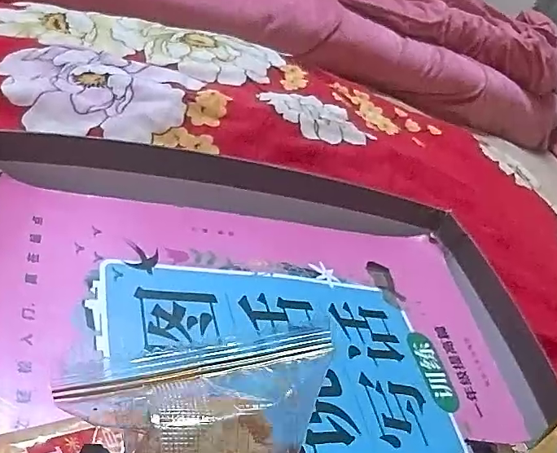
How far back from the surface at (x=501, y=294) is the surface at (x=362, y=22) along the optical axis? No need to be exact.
0.38 meters
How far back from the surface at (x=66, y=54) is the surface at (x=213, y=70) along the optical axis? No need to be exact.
0.09 meters
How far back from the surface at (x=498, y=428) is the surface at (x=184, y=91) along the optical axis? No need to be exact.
0.12 meters
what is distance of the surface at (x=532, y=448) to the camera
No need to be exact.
0.16 meters
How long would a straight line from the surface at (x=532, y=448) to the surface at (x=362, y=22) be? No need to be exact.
0.65 meters
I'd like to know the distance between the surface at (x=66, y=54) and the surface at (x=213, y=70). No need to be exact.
0.14 meters
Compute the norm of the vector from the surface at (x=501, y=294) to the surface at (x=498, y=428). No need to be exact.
0.09 meters
